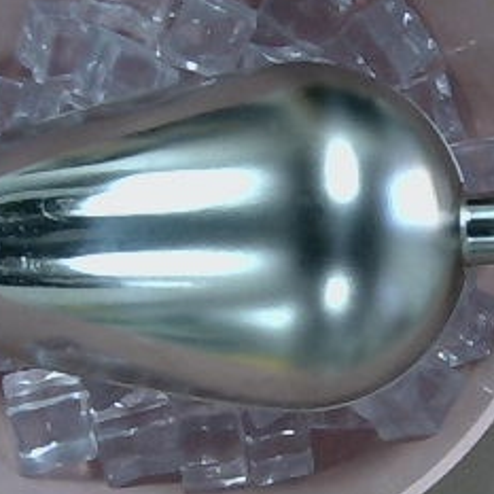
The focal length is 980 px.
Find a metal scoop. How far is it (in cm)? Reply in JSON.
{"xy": [255, 238], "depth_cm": 24.7}
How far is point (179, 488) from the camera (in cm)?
30.2
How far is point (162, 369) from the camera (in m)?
0.27
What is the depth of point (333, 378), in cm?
25.9
